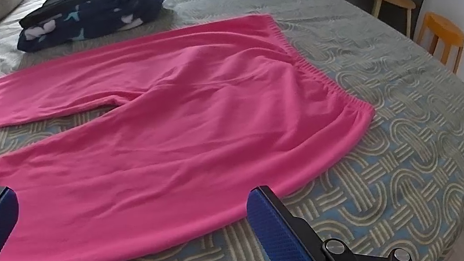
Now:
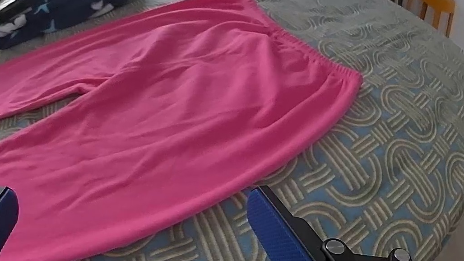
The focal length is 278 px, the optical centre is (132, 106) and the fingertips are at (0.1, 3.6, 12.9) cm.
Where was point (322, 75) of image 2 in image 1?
[339, 106]
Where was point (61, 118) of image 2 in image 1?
[94, 128]
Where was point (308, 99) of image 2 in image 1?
[326, 127]
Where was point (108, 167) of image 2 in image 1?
[142, 178]
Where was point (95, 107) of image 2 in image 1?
[129, 120]
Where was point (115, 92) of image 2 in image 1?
[149, 107]
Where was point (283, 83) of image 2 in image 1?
[305, 111]
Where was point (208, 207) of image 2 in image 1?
[237, 220]
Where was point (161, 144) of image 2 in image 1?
[192, 160]
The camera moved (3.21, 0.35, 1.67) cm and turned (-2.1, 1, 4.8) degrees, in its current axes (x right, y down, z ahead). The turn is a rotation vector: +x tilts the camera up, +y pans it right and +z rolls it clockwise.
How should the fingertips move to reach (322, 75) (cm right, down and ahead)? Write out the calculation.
Match in image 1: (339, 106)
Lens distortion: too large to triangulate
Depth ≈ 24.6 cm
Right of the camera ≈ 20.4 cm
Down from the camera ≈ -3.3 cm
Offset = (right, down, depth) - fingertips = (20.4, -3.3, 24.6) - (0.1, 3.6, 12.9) = (20.3, -6.9, 11.7) cm
Between the fingers? no
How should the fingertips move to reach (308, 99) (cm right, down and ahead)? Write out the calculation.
Match in image 1: (326, 127)
Lens distortion: too large to triangulate
Depth ≈ 23.1 cm
Right of the camera ≈ 17.2 cm
Down from the camera ≈ -0.7 cm
Offset = (right, down, depth) - fingertips = (17.2, -0.7, 23.1) - (0.1, 3.6, 12.9) = (17.1, -4.3, 10.2) cm
Between the fingers? no
